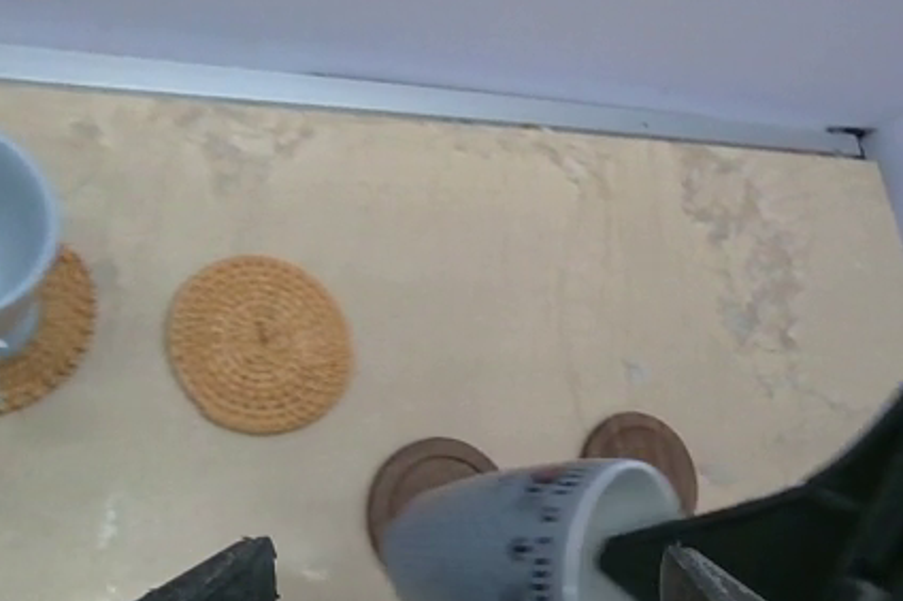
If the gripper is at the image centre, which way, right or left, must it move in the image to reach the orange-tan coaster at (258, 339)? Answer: Left
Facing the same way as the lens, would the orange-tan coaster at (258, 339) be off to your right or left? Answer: Left
